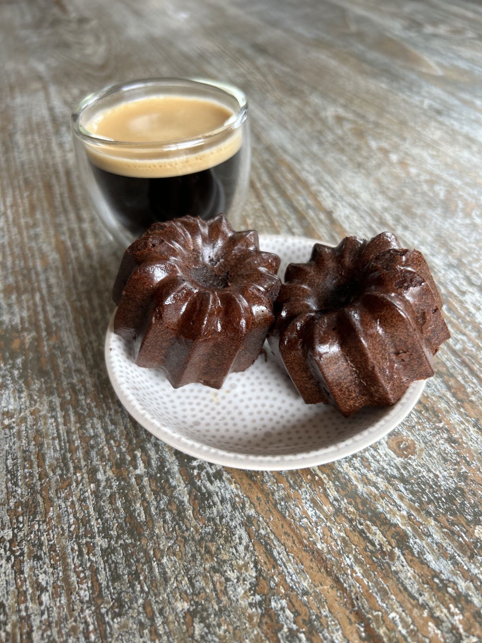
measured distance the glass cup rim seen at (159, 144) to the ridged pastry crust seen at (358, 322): 97 millimeters.
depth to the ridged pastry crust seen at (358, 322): 233 millimeters.
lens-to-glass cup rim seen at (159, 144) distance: 271 millimeters.
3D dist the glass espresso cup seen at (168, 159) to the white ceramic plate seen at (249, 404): 93 millimeters.
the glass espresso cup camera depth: 279 millimeters.
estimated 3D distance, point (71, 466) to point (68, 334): 61 millimeters.
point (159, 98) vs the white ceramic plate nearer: The white ceramic plate.
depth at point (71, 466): 246 millimeters.
